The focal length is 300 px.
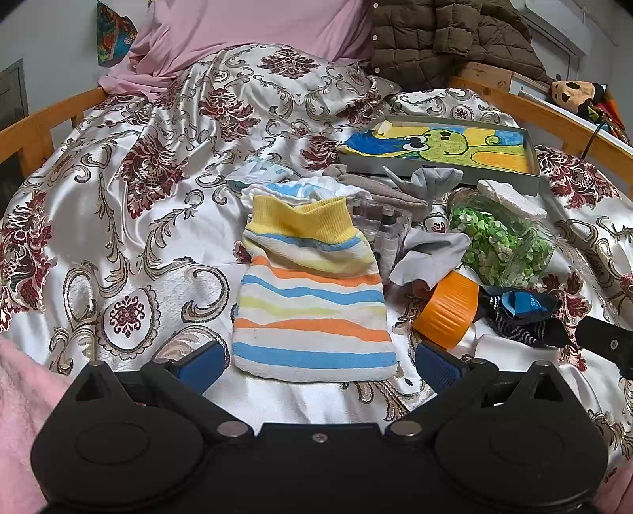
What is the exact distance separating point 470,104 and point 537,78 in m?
0.406

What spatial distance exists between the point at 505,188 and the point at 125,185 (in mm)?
492

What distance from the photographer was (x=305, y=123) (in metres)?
0.670

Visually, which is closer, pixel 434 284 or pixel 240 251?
pixel 434 284

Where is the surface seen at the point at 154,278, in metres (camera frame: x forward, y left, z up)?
(0.262, 0.166, -0.006)

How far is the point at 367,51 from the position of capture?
1006mm

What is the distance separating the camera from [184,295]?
235 millimetres

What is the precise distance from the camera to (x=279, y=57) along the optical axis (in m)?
0.699

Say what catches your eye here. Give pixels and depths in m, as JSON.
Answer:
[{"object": "slippery satin bedspread", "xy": [130, 205], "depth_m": 0.328}, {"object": "striped sock", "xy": [312, 300], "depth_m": 0.239}]

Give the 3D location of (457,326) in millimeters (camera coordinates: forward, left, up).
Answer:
(213, -107, -42)

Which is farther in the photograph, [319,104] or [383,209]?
[319,104]

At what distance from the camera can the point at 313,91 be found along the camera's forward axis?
66.2cm

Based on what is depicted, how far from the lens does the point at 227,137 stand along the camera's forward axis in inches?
22.09

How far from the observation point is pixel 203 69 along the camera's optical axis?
0.639m

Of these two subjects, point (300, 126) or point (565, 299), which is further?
point (300, 126)

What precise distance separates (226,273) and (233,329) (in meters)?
0.065

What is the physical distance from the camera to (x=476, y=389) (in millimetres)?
74

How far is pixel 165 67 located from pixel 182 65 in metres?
0.058
